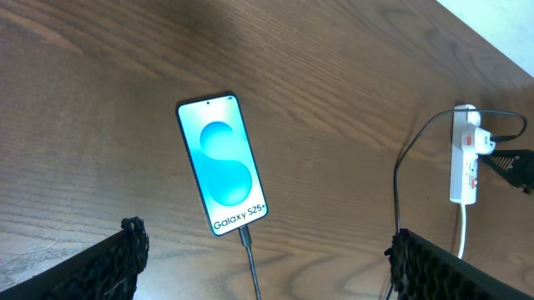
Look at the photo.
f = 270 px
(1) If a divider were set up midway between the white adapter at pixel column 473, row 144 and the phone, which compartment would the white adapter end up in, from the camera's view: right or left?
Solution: right
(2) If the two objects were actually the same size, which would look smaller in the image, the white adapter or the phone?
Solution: the white adapter
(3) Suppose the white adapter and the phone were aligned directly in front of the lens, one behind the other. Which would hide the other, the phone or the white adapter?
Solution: the phone
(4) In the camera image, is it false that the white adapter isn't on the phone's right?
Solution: yes
